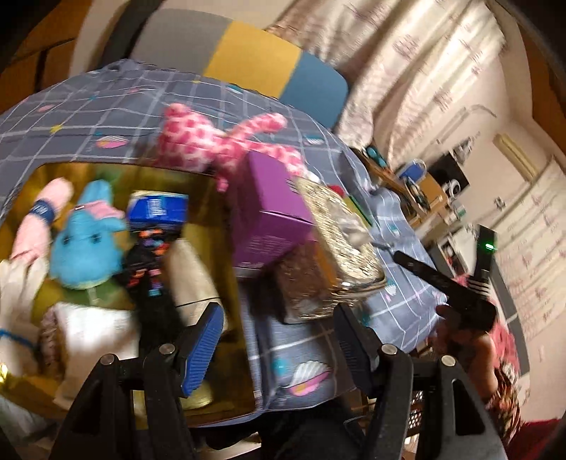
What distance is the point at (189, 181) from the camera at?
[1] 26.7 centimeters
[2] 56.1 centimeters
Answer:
1
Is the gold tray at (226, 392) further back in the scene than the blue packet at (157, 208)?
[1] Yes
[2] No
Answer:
2
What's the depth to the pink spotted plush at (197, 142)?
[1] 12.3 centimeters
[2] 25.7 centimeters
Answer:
2
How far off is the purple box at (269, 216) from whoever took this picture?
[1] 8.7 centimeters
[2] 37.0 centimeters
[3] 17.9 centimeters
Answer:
3
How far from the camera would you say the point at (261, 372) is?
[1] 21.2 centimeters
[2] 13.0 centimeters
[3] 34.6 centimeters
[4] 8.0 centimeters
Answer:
1
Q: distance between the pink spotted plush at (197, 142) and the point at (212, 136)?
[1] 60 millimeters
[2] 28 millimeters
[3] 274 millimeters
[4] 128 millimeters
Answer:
2
